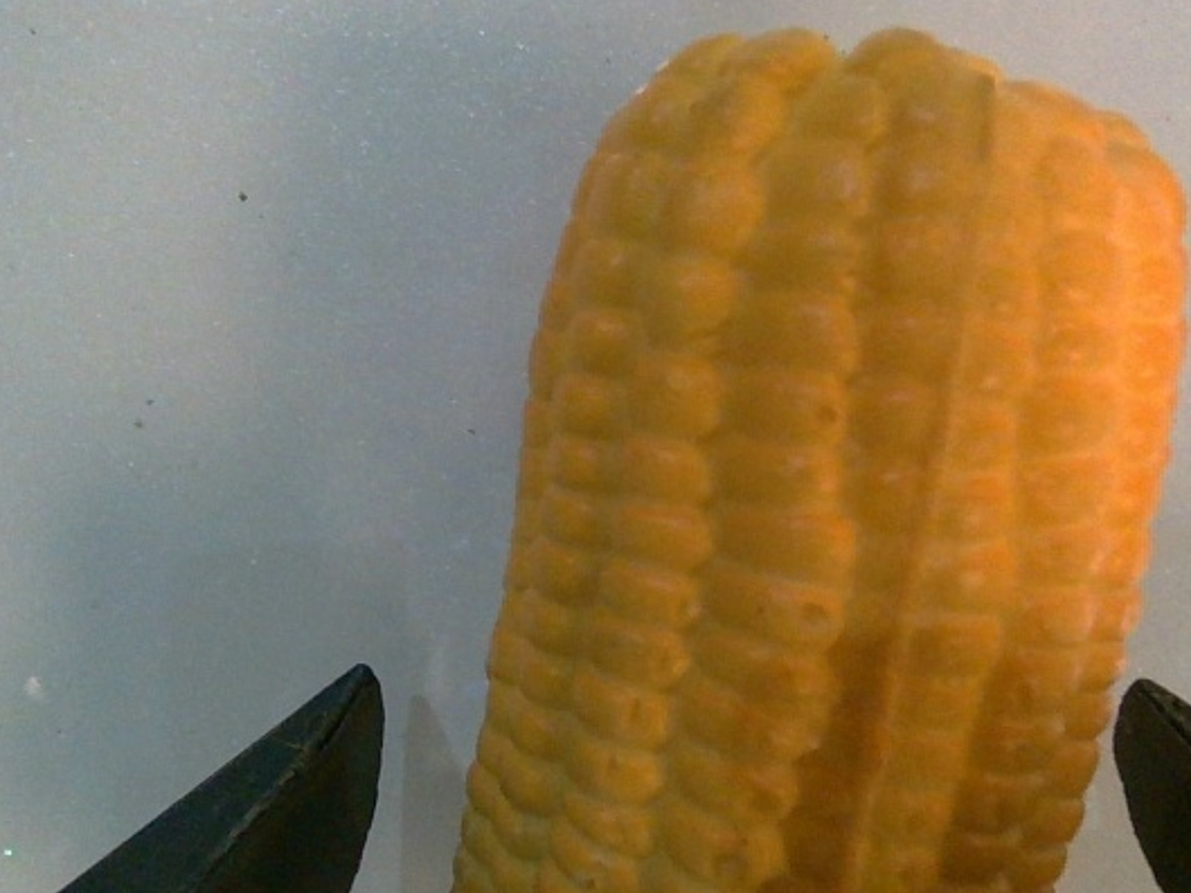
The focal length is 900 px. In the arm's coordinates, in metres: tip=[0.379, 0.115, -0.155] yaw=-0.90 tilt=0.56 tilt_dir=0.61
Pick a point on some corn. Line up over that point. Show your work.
Corn: pixel (854, 543)
Spot straight below the gripper: (744, 708)
Gap right in the picture ≈ 0.002 m
Gap up in the picture ≈ 0.019 m
Picture right, in the arm's axes = (cos(yaw), sin(yaw)) = (cos(-0.90), sin(-0.90)) = (0.622, -0.783)
Picture up, in the arm's axes = (-sin(yaw), cos(yaw)) = (0.783, 0.622)
Move = gap right × picture right + gap up × picture up = 0.002 × (0.622, -0.783) + 0.019 × (0.783, 0.622) = (0.016, 0.010) m
Target = tip + move = (0.379, 0.115) + (0.016, 0.010) = (0.395, 0.125) m
Distance to move = √(0.016² + 0.010²) = 0.019 m
Lined up before moving (within 0.02 m)? 0.019 < 0.02, so yes
